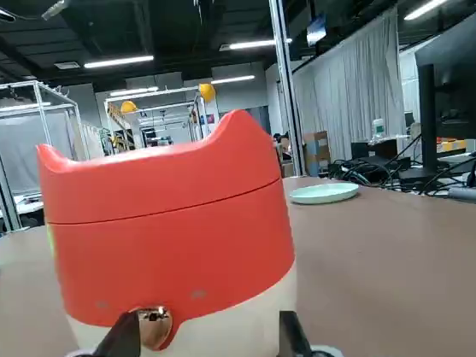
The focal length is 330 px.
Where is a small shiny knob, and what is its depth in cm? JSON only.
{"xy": [155, 319], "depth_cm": 17.8}
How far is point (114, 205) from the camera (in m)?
0.173
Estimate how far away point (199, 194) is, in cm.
17.6
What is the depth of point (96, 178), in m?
0.172
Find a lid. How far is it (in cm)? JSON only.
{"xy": [156, 179], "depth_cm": 17.1}
